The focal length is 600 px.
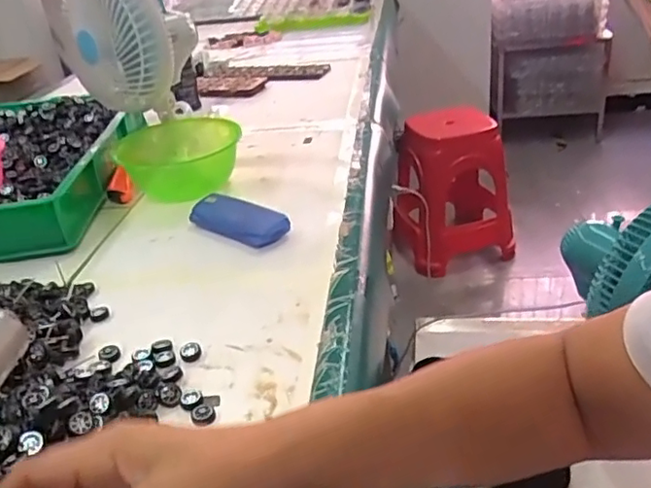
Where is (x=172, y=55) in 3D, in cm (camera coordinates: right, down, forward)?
(-23.5, -28.8, 92.7)

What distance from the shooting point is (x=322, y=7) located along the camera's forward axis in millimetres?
2207

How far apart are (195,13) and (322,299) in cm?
188.5

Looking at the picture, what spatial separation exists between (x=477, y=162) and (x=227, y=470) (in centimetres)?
183.8

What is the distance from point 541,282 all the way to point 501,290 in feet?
0.43

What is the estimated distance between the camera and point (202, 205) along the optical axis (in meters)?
0.81

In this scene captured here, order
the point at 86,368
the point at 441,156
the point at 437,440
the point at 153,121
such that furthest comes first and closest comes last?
the point at 441,156 > the point at 153,121 > the point at 86,368 > the point at 437,440

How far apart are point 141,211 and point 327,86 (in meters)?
0.67

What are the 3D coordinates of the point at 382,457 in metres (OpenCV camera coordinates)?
(0.031, 0.118, 0.335)

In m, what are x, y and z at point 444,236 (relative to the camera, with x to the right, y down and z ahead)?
(0.387, -0.024, 1.964)

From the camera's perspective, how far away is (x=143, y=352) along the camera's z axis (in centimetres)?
57.3

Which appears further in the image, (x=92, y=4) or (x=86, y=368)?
(x=92, y=4)

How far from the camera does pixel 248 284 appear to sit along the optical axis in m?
0.68

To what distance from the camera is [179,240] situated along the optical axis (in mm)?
790

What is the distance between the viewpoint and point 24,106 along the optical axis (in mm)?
1126

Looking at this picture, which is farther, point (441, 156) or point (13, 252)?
point (441, 156)

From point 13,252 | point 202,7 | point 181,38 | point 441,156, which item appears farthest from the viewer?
point 202,7

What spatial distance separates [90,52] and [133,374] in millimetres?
573

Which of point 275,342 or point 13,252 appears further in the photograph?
point 13,252

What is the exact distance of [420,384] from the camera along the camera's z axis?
0.37m

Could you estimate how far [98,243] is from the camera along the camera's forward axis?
78.5 centimetres

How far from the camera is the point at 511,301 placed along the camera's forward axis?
1993 millimetres

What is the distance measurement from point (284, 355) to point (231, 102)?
0.86 m
